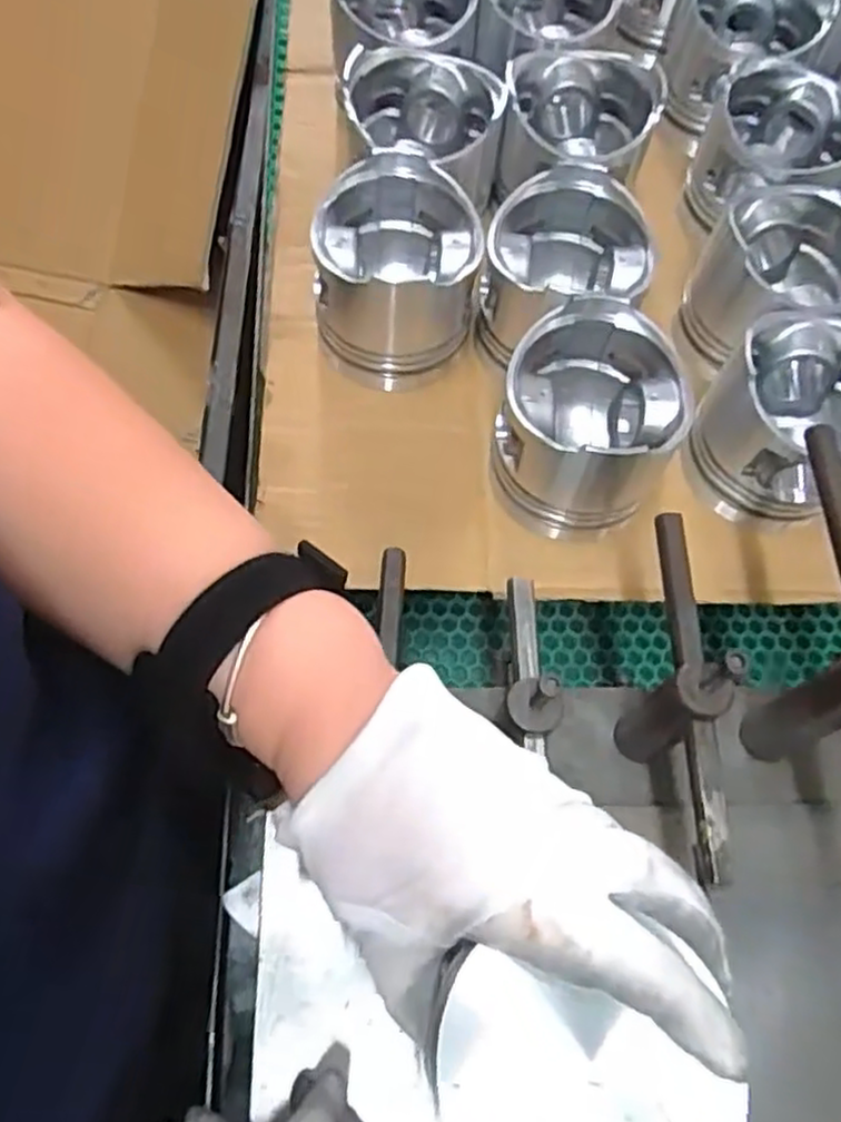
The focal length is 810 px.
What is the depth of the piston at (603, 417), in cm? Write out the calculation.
Edges: (591, 296), (591, 532)
True size ≈ 12.0 cm
Size in pixels = 532 - 296 = 236 px
Distance from the camera = focal length * true size / size in pixels = 810 * 12.0 / 236 = 41.2 cm
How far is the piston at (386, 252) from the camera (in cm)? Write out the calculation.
Edges: (390, 150), (390, 381)
True size ≈ 12.8 cm
Size in pixels = 381 - 150 = 231 px
Distance from the camera = focal length * true size / size in pixels = 810 * 12.8 / 231 = 44.9 cm
